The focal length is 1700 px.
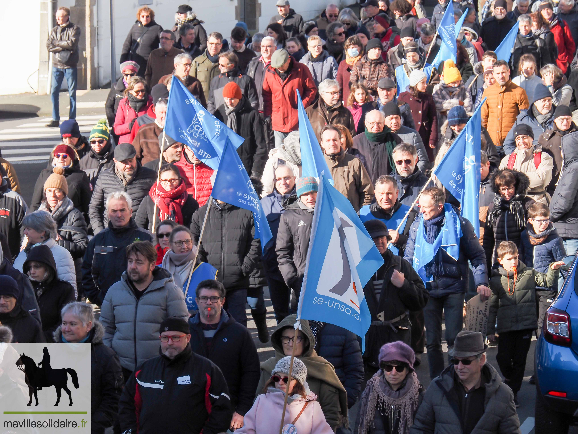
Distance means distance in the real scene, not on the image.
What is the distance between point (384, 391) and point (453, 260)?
4506mm

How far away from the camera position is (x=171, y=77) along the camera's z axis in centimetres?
2291

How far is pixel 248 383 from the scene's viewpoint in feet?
40.7

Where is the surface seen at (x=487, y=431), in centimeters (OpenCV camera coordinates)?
(124, 133, 1058)

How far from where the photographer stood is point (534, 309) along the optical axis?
16.0m

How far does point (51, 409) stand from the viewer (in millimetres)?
11430

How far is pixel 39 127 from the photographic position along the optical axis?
39031 mm

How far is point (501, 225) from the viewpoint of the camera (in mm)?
18500

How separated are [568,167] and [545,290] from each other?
2.89 m

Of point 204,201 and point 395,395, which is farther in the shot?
point 204,201

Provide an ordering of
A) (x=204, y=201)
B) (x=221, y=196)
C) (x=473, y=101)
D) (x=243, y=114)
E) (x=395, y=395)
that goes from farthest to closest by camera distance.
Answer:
(x=473, y=101), (x=243, y=114), (x=204, y=201), (x=221, y=196), (x=395, y=395)

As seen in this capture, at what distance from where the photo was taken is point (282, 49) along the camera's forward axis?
84.6 feet

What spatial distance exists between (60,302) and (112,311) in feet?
2.67

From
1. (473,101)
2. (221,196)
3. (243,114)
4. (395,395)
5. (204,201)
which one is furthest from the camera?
(473,101)

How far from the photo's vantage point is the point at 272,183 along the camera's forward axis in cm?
1966

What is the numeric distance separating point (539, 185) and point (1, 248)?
849 cm

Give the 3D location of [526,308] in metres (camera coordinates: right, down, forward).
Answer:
(2.23, 0.85, 15.95)

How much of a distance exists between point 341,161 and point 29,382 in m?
7.89

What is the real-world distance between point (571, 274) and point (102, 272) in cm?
468

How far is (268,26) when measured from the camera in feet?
111

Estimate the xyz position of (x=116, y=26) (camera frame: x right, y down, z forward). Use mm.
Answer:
(-4797, -5277, 47312)

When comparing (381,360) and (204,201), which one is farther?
(204,201)

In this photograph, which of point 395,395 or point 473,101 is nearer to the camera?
point 395,395
